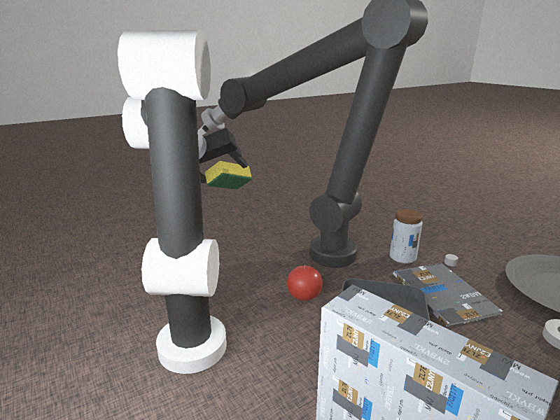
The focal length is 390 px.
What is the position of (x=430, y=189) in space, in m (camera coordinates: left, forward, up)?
(-0.568, 1.467, 0.078)

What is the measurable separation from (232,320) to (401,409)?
1.559 ft

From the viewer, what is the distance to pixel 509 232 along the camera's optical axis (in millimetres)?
1141

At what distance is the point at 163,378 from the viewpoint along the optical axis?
651mm

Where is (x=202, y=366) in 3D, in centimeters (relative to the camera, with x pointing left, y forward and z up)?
(13.1, 65.7, -26.5)

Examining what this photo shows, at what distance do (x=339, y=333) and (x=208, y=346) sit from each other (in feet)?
1.17

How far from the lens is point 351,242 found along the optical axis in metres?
1.01

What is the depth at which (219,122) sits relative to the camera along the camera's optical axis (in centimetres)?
113.7

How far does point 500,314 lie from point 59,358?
33.64 inches

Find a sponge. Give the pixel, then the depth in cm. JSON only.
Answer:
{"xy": [227, 176], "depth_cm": 94.6}

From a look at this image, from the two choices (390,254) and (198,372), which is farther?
(390,254)

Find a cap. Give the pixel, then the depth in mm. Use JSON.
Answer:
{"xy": [451, 260], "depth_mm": 964}

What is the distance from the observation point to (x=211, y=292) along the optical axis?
2.050ft

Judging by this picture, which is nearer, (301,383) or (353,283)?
(301,383)

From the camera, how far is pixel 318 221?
0.94m

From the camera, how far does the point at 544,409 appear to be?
28.4 centimetres

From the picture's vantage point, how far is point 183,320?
64.1 centimetres

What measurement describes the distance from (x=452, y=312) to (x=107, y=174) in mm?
1416

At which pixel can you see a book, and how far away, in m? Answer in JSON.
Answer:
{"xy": [449, 295], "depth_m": 0.846}

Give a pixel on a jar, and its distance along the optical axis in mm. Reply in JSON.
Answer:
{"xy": [406, 236], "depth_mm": 944}
